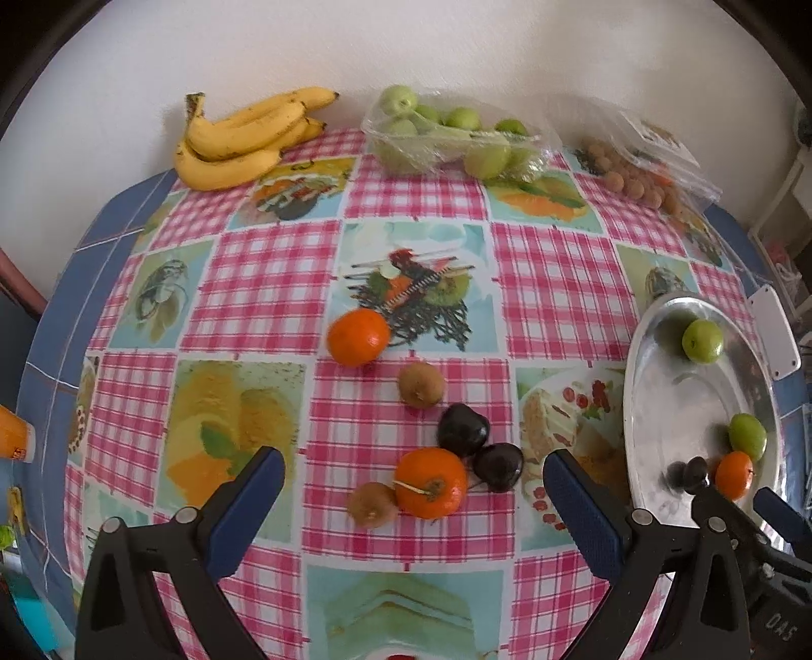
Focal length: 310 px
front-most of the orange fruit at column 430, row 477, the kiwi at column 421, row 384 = The orange fruit
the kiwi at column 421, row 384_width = 0.025 m
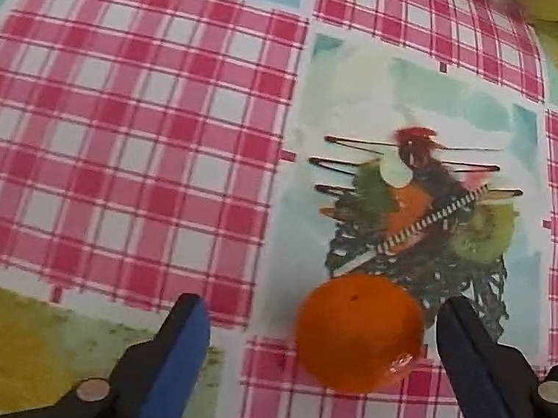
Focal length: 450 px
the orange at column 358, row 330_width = 0.036 m
